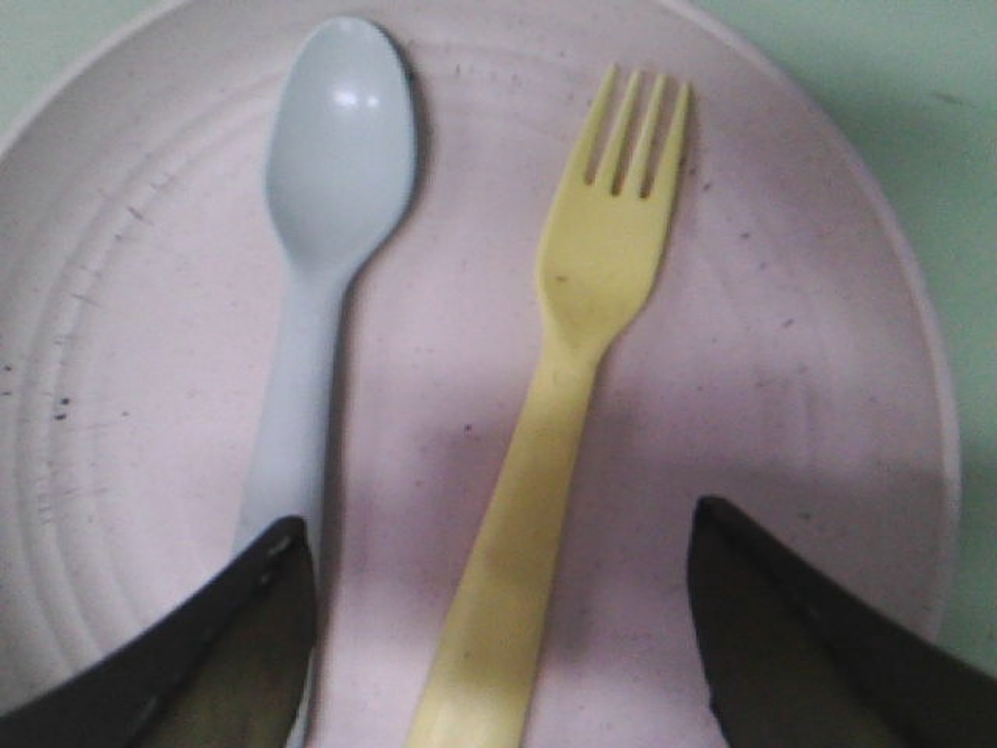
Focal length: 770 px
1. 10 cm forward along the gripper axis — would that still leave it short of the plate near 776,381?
nope
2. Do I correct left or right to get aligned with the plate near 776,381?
Should be right.
